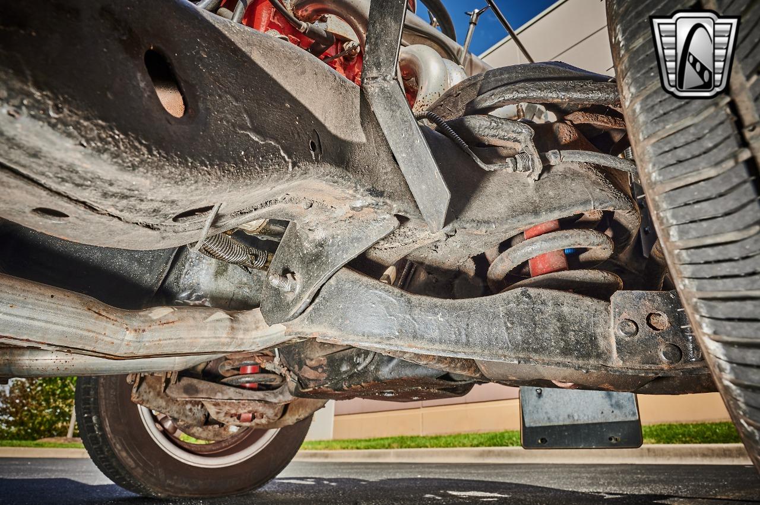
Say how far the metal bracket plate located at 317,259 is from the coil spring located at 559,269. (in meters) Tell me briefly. Around 0.270 meters, point to point.
